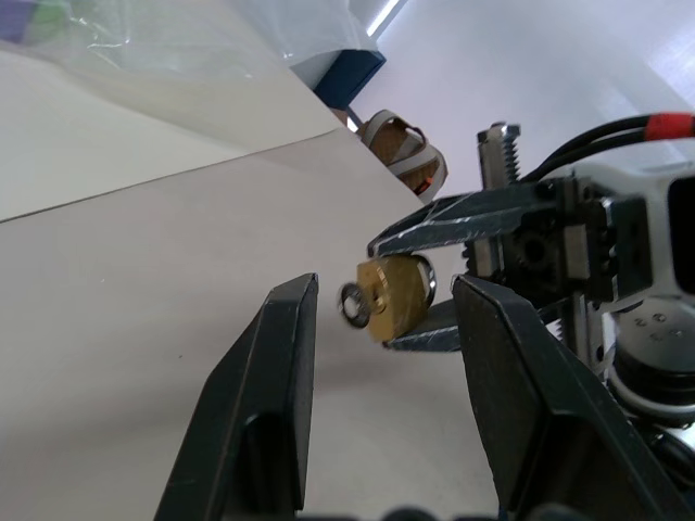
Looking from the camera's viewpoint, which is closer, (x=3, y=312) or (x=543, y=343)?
(x=543, y=343)

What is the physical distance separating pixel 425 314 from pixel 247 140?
1.252ft

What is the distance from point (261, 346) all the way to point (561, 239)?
11.8 centimetres

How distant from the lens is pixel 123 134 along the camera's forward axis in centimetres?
33.6

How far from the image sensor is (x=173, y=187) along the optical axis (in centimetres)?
33.6

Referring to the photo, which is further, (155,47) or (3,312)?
(155,47)

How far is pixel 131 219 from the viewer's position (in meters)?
0.288

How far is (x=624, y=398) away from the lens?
316 millimetres

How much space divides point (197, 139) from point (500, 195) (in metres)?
0.334

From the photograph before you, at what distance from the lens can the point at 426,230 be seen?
12.6 centimetres

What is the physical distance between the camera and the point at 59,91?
32.0cm

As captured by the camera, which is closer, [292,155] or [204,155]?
[204,155]

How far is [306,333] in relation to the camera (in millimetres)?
78

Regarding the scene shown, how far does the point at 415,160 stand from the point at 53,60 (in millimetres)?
777

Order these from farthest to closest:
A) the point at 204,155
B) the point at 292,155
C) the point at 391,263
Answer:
1. the point at 292,155
2. the point at 204,155
3. the point at 391,263

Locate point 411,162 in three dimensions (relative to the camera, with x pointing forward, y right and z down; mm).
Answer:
(1000, 145, -237)

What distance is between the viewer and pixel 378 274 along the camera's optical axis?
0.396ft

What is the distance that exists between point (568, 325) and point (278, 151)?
1.311ft

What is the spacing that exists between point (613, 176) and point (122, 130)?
341 mm

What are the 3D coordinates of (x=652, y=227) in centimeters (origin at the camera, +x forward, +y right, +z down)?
(14.0, 10.0, -1.2)

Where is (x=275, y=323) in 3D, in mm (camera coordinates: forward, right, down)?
(74, -13, 10)

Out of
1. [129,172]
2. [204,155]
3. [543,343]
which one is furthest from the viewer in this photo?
[204,155]

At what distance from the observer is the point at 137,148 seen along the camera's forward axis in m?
0.337
